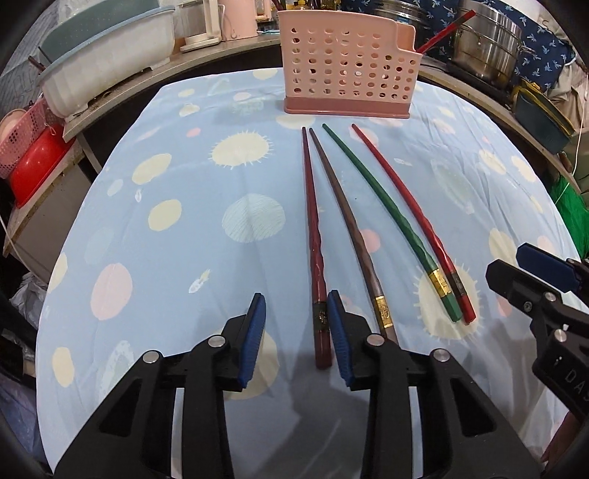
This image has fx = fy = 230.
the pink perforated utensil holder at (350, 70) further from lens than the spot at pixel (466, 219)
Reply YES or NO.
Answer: YES
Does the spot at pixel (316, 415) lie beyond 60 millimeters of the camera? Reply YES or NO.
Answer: YES
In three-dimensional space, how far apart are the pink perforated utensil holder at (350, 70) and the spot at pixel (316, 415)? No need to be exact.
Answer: roughly 326 millimeters
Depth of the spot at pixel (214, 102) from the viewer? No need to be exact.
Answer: roughly 298 millimeters
